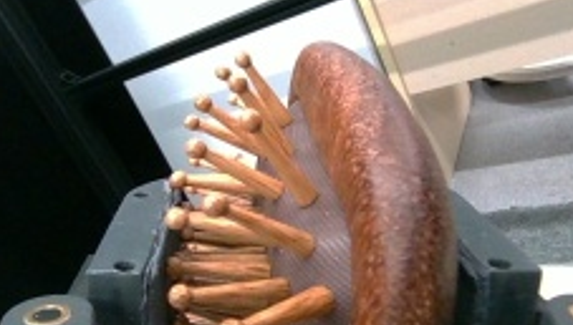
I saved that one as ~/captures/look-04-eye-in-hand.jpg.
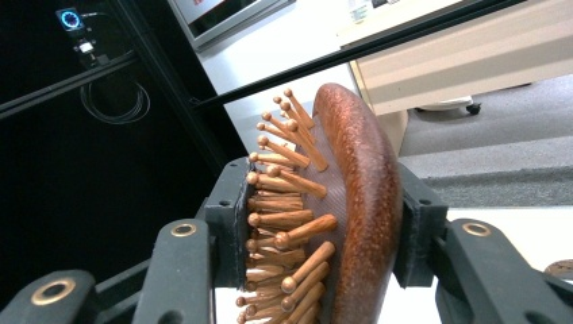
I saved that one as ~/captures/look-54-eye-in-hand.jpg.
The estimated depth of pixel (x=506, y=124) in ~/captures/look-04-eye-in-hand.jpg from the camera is 1.70 metres.
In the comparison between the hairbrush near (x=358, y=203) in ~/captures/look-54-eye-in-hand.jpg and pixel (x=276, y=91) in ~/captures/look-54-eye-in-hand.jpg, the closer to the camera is the hairbrush near (x=358, y=203) in ~/captures/look-54-eye-in-hand.jpg.
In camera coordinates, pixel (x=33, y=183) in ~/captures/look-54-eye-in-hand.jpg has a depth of 1.06 metres.
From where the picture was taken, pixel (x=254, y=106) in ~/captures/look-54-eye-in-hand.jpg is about 1.61 metres away.
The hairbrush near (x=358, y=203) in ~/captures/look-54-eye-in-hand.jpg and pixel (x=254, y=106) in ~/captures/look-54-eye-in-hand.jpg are 1.58 metres apart.
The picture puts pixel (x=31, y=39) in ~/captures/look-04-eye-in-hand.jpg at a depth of 1.31 metres.
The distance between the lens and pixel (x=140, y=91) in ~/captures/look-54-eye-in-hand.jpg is 1.34 metres.
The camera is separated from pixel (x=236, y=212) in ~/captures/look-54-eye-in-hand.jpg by 0.08 metres.
